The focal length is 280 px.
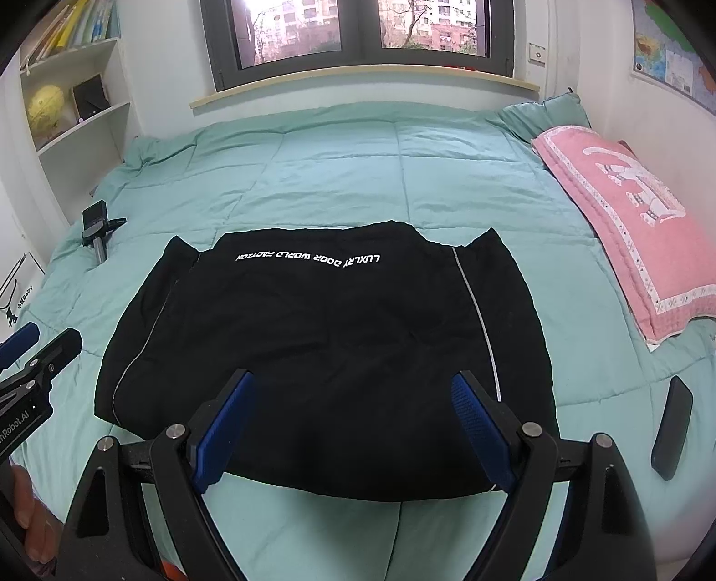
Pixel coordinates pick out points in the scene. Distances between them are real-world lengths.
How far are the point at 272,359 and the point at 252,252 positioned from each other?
0.15 metres

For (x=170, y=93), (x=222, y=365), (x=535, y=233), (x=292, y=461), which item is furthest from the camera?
(x=170, y=93)

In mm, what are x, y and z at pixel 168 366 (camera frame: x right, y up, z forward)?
(-206, -81, 247)

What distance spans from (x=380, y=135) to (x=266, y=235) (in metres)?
0.67

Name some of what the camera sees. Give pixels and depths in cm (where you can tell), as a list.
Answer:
- teal quilt (357, 176): 64.6 cm
- black garment (320, 350): 25.1 cm
- small stand (99, 226)
- pink pillow (630, 222)

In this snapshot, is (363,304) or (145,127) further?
(145,127)

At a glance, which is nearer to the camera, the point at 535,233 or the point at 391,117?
the point at 535,233

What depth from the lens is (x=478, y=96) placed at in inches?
32.00

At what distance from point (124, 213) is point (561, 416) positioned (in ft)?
3.89

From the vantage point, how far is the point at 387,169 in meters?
0.67

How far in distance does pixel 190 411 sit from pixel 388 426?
17.6 cm

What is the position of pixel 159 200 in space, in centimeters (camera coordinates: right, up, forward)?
(-61.5, 28.4, 68.0)

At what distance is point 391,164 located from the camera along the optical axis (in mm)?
690

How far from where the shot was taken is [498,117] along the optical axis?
2.598 feet

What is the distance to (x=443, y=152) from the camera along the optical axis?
71.4 cm

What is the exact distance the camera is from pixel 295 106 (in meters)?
0.89

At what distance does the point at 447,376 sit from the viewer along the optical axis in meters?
0.23

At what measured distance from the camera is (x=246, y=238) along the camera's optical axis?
1.160 feet
